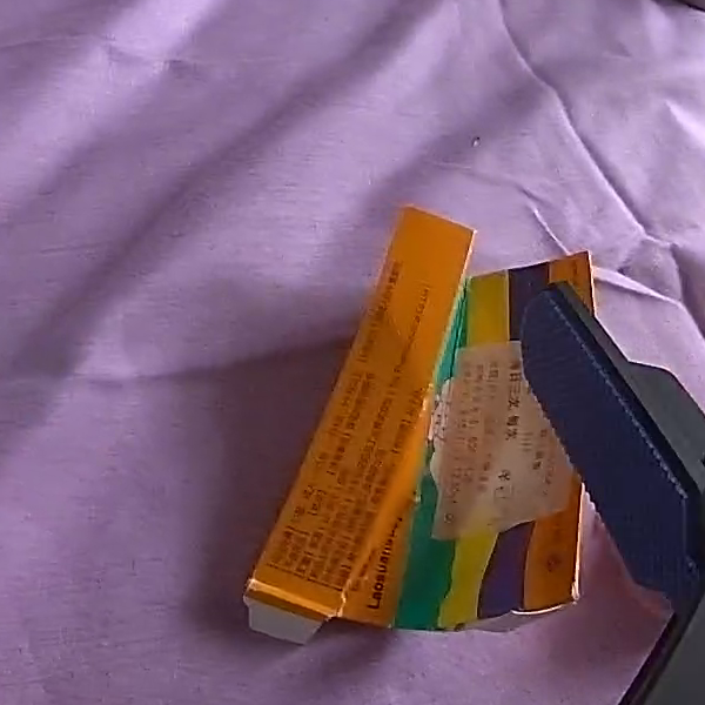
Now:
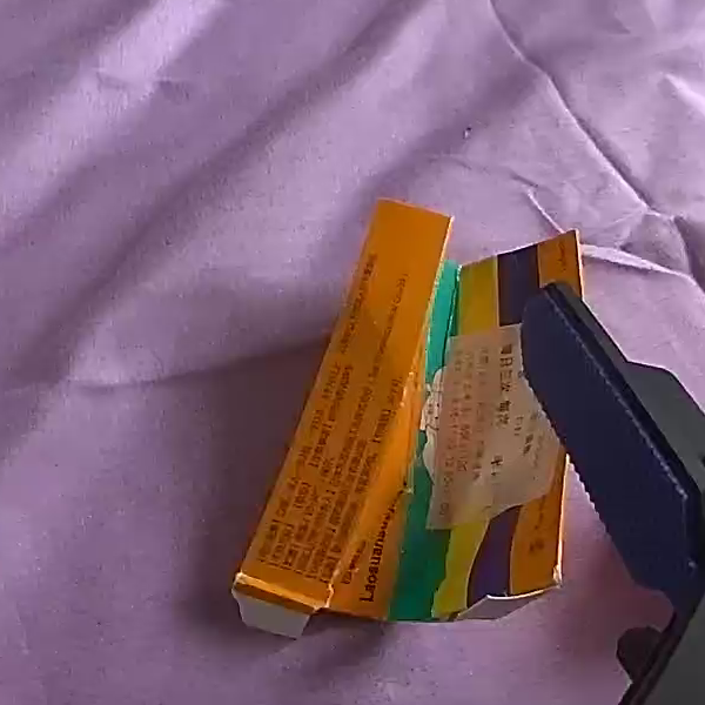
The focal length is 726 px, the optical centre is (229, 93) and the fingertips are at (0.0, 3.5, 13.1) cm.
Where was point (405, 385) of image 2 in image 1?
[424, 395]
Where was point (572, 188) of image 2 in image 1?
[575, 207]
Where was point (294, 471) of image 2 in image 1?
[310, 478]
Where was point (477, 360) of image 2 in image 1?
[486, 373]
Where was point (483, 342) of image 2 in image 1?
[492, 355]
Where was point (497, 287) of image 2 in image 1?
[508, 301]
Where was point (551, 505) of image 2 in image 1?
[567, 523]
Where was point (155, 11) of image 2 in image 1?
out of view
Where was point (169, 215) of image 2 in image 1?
[180, 204]
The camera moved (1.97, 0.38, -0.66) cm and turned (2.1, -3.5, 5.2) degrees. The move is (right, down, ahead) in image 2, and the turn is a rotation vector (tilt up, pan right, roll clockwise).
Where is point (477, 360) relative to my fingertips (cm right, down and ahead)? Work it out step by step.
Match in image 1: (486, 373)
Lens distortion: too large to triangulate
Estimated depth ~ 16.7 cm
Right of the camera ~ 6.3 cm
Down from the camera ~ 6.7 cm
Offset = (right, down, depth) - fingertips = (6.3, 6.7, 16.7) - (0.0, 3.5, 13.1) = (6.3, 3.2, 3.6) cm
Between the fingers? no
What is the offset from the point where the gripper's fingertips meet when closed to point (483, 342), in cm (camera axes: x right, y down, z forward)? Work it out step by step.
Match in image 1: (492, 355)
Lens distortion: too large to triangulate
Estimated depth ~ 17.0 cm
Right of the camera ~ 6.5 cm
Down from the camera ~ 6.4 cm
Offset = (right, down, depth) - fingertips = (6.5, 6.4, 17.0) - (0.0, 3.5, 13.1) = (6.5, 2.9, 3.9) cm
Between the fingers? no
